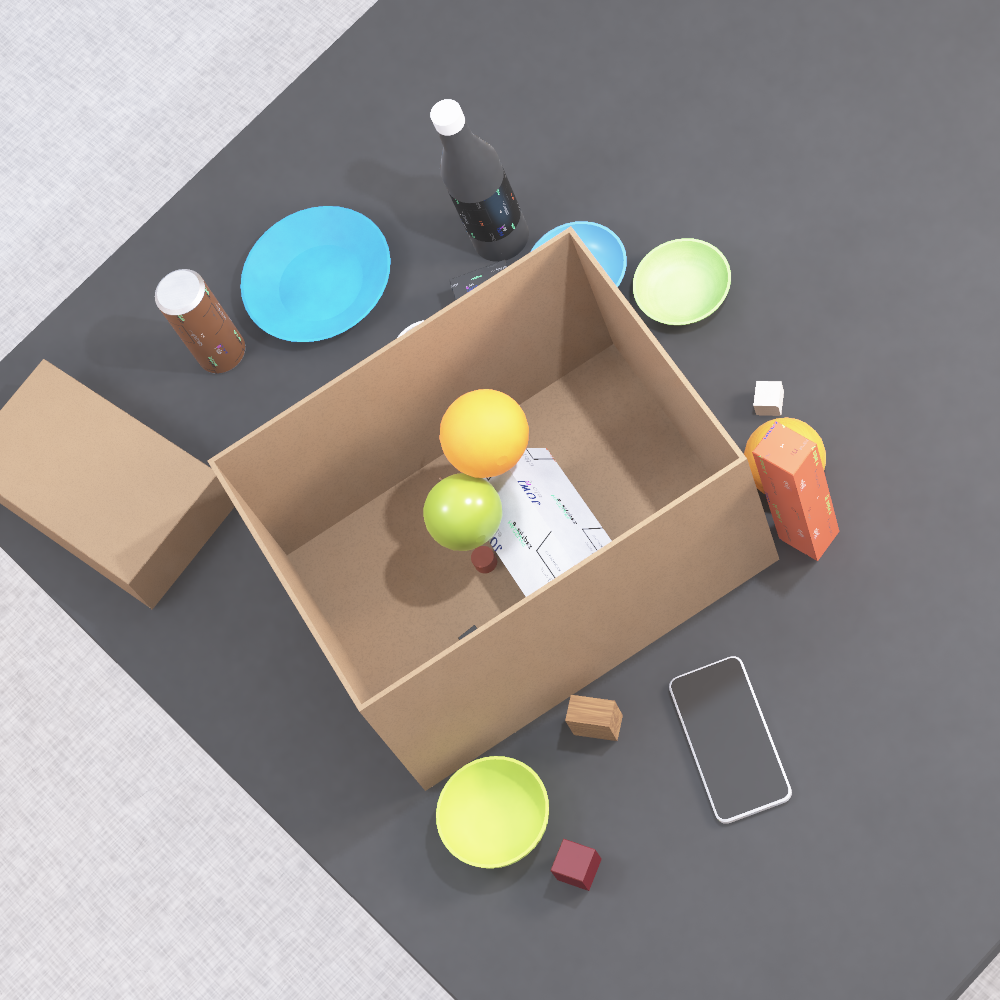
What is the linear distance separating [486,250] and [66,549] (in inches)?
20.87

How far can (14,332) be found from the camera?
363.1cm

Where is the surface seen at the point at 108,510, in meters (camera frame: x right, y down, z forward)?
(-0.391, 0.010, 2.370)

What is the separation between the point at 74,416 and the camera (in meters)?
2.43

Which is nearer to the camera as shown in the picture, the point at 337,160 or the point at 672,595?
the point at 672,595

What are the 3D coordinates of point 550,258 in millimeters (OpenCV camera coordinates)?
(47, -225, 2216)

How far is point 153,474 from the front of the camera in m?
2.38

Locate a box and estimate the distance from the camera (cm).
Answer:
[796,490], 210.4 cm

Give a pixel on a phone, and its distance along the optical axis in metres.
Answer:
(730,740), 2.179 metres

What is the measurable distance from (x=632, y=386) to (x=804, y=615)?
30.4 centimetres

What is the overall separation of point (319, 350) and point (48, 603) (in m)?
1.09

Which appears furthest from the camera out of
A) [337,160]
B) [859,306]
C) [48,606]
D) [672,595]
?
[48,606]

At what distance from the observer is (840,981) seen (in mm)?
2071

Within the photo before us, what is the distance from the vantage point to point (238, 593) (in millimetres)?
2372

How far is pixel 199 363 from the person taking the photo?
8.136 feet

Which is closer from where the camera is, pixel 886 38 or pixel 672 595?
pixel 672 595

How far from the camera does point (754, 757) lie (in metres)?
2.17

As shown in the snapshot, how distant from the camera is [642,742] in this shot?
7.239 ft

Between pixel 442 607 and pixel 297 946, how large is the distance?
95.3 centimetres
